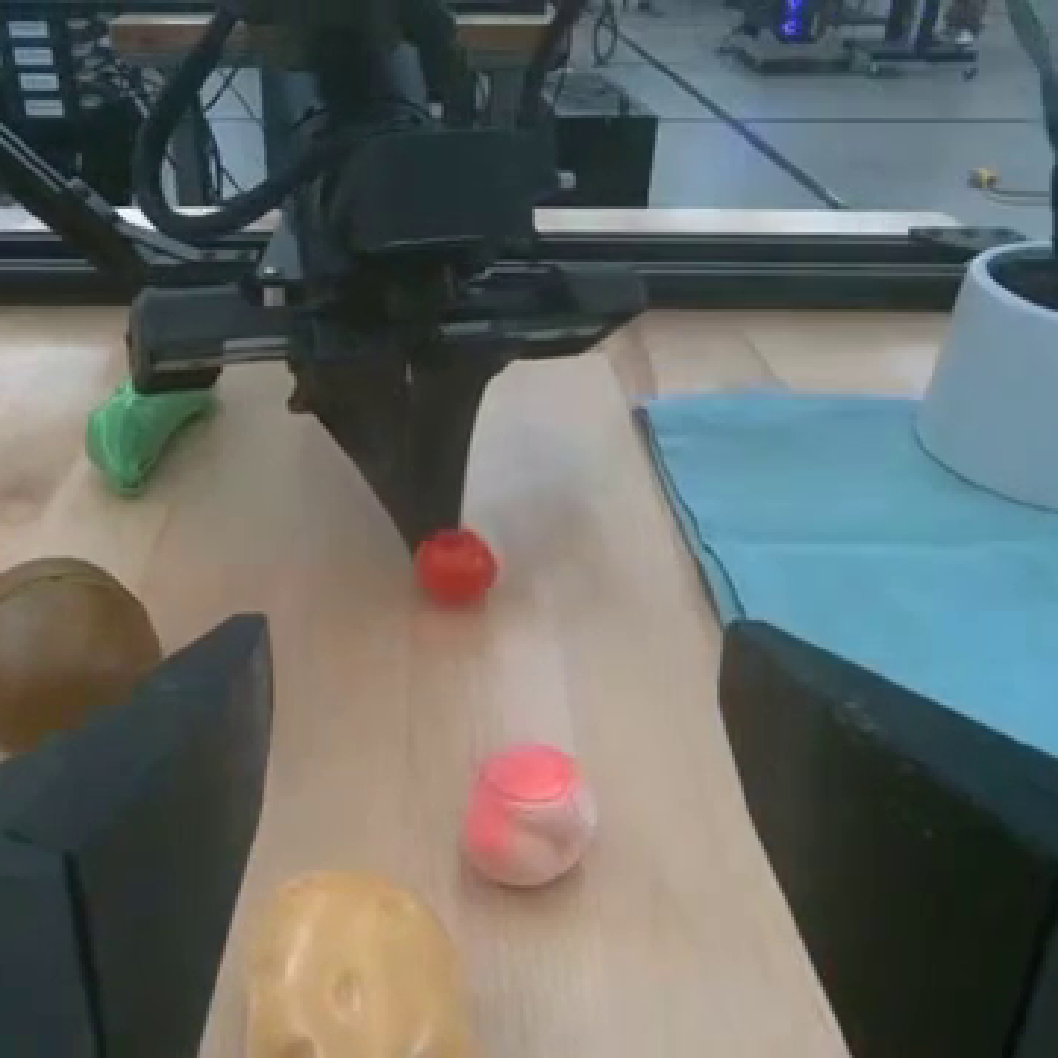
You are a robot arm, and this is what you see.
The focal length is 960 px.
Prompt: Measuring distance in pixels from the image's bottom edge, which of the round red toy tomato near (456, 562) or the tan potato near (351, 971) is farther?
Response: the round red toy tomato

Prompt: If the two objects were slid sideways until they lined up along the camera's line of sight, which would be blocked from view, the round red toy tomato near (456, 562) or the tan potato near (351, 971)?
Response: the round red toy tomato

Prompt: If a waterline drawn on the image rose steadily from its bottom edge, which of the round red toy tomato near (456, 562) or the tan potato near (351, 971) would it reach last?
Response: the round red toy tomato

